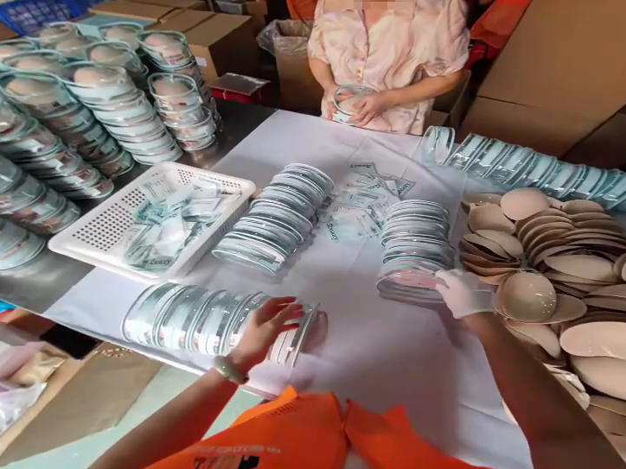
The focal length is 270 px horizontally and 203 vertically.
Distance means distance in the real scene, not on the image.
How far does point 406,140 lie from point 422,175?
239 mm

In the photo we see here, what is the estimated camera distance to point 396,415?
38.4 cm

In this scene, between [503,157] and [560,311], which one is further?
[503,157]

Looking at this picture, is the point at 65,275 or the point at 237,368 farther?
the point at 65,275

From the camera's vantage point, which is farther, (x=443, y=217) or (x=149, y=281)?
(x=443, y=217)

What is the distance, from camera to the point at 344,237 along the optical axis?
746mm

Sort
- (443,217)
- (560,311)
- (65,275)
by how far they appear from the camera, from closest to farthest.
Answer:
(560,311)
(443,217)
(65,275)

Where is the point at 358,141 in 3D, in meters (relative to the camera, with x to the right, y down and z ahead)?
(0.172, -0.454, 1.027)

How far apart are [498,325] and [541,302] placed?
22.0 centimetres

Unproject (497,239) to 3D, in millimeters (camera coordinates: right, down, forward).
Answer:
(466, 18, 669)

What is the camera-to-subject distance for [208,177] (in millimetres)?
791

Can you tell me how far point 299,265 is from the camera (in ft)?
2.310

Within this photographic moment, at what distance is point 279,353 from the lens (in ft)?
1.591

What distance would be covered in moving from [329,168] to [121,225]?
646 millimetres

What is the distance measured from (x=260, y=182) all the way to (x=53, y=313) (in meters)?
0.712

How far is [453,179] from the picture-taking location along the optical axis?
89.6 centimetres

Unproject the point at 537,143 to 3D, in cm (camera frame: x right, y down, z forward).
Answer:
(127.0, -67.9, 152.2)

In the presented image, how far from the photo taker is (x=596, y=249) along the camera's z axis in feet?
2.010

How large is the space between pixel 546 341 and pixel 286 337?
53.3 cm

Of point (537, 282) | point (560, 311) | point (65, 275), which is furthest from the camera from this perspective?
point (65, 275)

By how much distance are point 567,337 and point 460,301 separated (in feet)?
0.771

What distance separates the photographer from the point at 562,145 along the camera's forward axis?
152.5 centimetres

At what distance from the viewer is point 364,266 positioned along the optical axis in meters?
0.685
